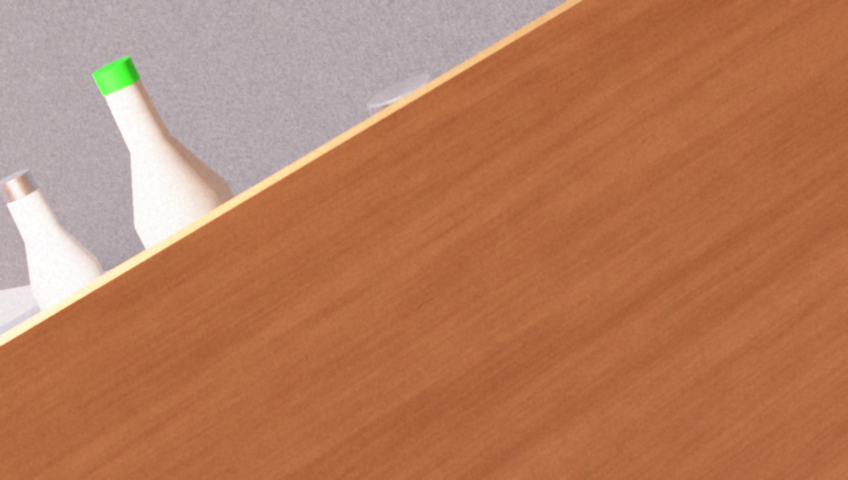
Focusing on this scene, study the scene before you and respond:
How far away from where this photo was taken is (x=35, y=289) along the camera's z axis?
169.7cm

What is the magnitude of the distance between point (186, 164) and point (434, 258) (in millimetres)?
360

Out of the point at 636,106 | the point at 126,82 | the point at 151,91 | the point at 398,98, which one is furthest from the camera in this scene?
the point at 151,91

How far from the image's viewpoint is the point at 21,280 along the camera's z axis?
6.636 m

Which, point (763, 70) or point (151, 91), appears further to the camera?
point (151, 91)

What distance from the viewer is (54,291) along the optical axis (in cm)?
168.6

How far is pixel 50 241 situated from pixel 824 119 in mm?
671

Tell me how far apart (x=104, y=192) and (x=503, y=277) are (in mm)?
5021

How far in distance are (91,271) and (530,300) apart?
1.890 ft

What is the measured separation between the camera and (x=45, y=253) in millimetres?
1687

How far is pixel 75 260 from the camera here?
5.550 ft

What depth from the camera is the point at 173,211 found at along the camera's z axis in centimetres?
149.2

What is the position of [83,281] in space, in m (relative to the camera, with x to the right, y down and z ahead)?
(-0.279, 0.034, 1.690)

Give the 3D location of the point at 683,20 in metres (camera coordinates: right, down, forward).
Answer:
(0.161, -0.136, 1.279)

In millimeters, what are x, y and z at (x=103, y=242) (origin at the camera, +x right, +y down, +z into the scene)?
(-974, 8, 6264)

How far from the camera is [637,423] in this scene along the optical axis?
1.271 meters

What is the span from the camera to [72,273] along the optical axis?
1.687m

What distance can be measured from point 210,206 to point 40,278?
0.255 metres

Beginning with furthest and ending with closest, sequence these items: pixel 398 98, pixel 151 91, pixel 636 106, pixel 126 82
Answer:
pixel 151 91
pixel 398 98
pixel 126 82
pixel 636 106

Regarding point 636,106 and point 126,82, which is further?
point 126,82

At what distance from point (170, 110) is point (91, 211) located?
61.0 centimetres

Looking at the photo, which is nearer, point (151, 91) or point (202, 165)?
point (202, 165)

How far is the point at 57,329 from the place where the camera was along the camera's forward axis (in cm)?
108.7
